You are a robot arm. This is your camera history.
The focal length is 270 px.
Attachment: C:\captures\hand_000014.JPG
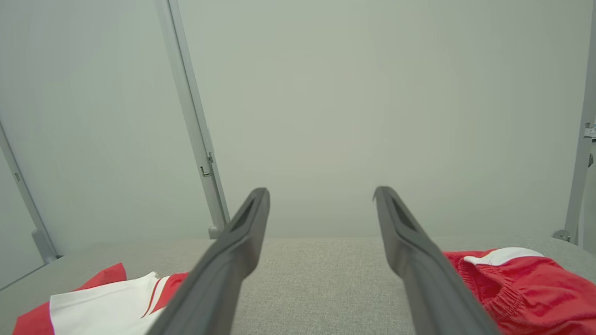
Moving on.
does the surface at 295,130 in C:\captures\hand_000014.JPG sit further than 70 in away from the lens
no
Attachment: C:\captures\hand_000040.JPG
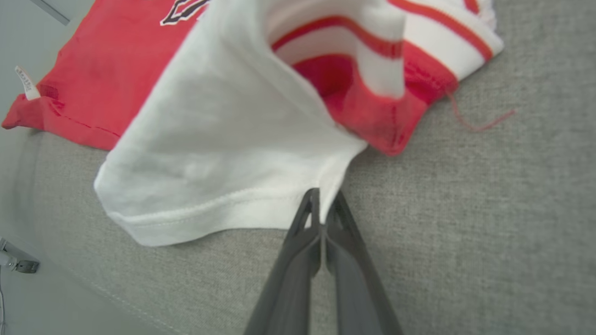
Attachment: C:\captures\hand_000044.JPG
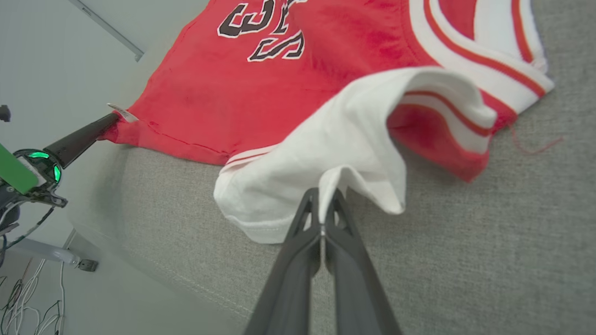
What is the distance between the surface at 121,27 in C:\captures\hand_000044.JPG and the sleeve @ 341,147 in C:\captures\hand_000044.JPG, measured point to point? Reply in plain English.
It comes to 55.0 in.
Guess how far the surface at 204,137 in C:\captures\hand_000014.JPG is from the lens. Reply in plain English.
About 32.4 in from the camera.
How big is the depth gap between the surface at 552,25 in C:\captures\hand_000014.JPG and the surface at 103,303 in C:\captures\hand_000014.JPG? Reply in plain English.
Looks like 6.1 in.
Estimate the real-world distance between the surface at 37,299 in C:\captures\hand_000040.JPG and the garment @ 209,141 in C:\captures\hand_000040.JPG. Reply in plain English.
Around 46.4 in, point to point.
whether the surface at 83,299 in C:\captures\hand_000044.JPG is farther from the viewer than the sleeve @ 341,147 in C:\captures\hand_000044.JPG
yes
